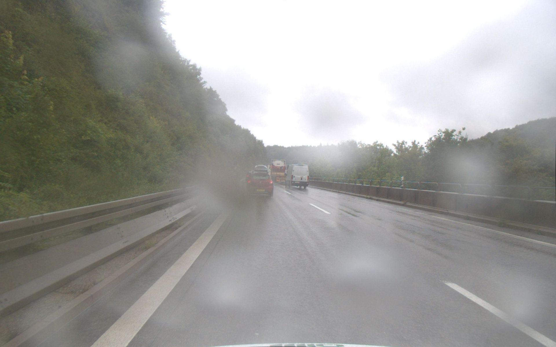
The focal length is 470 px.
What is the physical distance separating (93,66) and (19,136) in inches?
609

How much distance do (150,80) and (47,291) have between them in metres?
35.8

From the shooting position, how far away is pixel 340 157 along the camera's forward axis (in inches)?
2582

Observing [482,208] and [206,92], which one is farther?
[206,92]

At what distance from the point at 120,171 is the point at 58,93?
17.1ft

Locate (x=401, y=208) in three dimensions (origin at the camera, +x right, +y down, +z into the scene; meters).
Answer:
(5.69, 1.71, 22.31)

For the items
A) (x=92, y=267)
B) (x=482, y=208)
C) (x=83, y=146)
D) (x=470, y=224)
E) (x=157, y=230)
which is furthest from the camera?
(x=482, y=208)

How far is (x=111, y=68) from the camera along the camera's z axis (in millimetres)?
26940

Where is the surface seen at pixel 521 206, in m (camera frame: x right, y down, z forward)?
(7.70, 1.12, 15.10)

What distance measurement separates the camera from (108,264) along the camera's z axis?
730 cm

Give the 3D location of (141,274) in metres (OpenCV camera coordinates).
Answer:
(-2.12, 1.49, 6.99)

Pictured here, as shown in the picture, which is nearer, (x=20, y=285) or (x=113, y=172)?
(x=20, y=285)

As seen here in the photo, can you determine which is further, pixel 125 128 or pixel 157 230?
pixel 125 128

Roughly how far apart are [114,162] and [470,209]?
14.2m

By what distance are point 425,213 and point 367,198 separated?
11781 millimetres

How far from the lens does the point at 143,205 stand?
10.5 m

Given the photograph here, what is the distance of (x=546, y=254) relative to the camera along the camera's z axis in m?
9.33

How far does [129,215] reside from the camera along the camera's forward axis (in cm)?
955

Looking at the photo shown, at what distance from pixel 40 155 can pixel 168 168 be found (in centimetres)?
1142

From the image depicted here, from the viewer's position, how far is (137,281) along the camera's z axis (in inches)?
257

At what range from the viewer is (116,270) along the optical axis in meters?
7.00

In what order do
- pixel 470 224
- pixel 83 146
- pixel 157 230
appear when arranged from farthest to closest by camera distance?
pixel 83 146
pixel 470 224
pixel 157 230

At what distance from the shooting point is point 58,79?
61.2 ft
